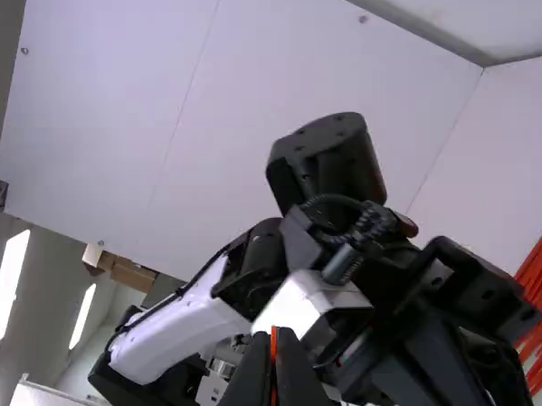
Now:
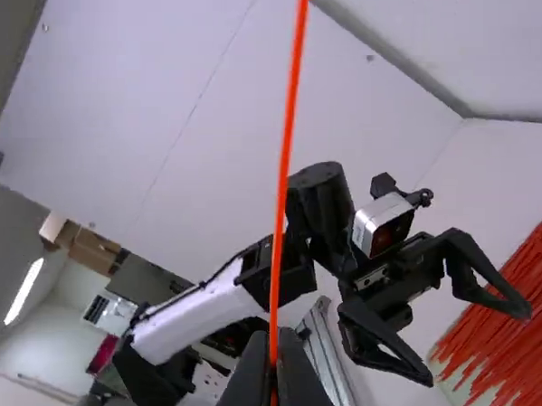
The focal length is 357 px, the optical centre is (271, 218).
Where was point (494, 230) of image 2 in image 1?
[535, 189]
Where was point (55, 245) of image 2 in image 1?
[98, 269]
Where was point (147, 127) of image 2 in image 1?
[139, 134]
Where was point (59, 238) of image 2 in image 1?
[100, 262]
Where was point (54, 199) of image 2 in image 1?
[61, 221]
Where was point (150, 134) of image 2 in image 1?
[143, 141]
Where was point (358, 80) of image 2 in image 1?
[355, 46]
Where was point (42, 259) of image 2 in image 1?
[94, 285]
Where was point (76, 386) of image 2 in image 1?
hidden
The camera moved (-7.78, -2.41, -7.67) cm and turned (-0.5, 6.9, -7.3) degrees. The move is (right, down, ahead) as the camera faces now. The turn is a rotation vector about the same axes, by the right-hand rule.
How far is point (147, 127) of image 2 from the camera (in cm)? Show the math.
Match in image 1: (139, 134)
Lens distortion: small
Without the rotation = (139, 134) rotated by (0.5, -6.9, 7.3) degrees = (100, 106)
Parallax in x = 100 - 147 = -47 px
Pixels from centre = 100 - 271 = -171 px
Depth = (focal length * move right - pixels from centre * move ahead) / parallax = (357 * (-7.78) - (-171) * (-7.67)) / (-47) = (-2777.46 - 1311.57) / (-47) = -4089.03 / (-47) = 87.0 cm
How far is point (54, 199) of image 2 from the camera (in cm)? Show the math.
Match in image 1: (61, 221)
Lens distortion: small
Without the rotation = (61, 221) rotated by (0.5, -6.9, 7.3) degrees = (0, 186)
Parallax in x = 0 - 54 = -54 px
Pixels from centre = 0 - 271 = -271 px
Depth = (focal length * move right - pixels from centre * move ahead) / parallax = (357 * (-7.78) - (-271) * (-7.67)) / (-54) = (-2777.46 - 2078.57) / (-54) = -4856.03 / (-54) = 89.9 cm
